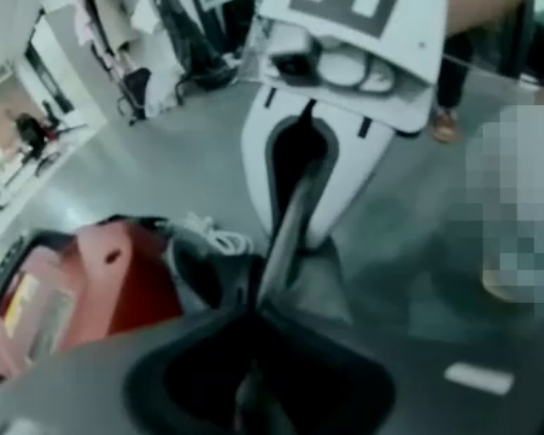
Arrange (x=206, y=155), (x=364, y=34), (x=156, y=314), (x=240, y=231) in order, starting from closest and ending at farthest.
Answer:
(x=364, y=34) → (x=156, y=314) → (x=240, y=231) → (x=206, y=155)

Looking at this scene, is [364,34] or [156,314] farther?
[156,314]

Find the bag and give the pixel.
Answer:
[284, 231]

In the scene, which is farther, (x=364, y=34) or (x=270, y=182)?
(x=270, y=182)

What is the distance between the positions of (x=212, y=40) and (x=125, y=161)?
137.2 centimetres

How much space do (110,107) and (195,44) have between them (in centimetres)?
155.5

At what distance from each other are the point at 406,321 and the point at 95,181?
1.751m

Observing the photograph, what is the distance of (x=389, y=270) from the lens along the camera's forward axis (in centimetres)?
49.9

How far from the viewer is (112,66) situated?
1.468 meters

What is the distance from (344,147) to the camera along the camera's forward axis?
0.384 feet

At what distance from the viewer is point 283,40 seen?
0.288 ft

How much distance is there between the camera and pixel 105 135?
1.746 m

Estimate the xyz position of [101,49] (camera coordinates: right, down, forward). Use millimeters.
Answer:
(-1595, -1602, 1307)

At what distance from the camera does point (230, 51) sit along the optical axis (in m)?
1.718

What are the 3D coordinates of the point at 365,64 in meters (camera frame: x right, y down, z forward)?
(0.047, -0.073, 0.086)

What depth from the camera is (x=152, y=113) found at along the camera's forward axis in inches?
62.62

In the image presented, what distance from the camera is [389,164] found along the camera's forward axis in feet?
2.249

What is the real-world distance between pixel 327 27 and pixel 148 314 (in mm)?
184
